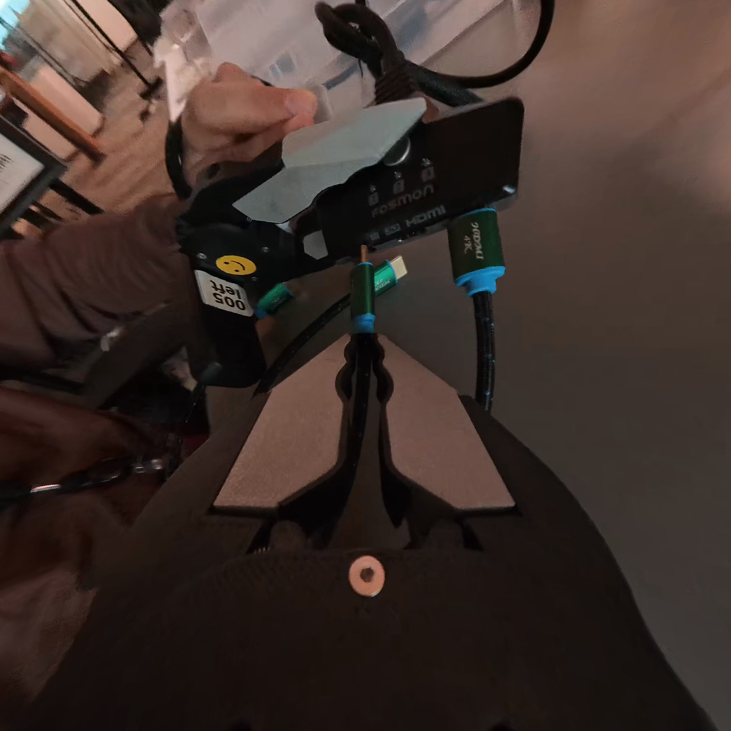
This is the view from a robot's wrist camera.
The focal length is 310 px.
relative depth the grey table at pixel (613, 316) wrt the surface at (541, 510):
3.5 in
distant one of the surface at (589, 152), the surface at (336, 482):
the surface at (589, 152)
depth at the surface at (214, 596):
1.9 in
the surface at (61, 215) depth:
94.6 in
nearest pick (the surface at (83, 428), the surface at (162, 41)):
the surface at (83, 428)
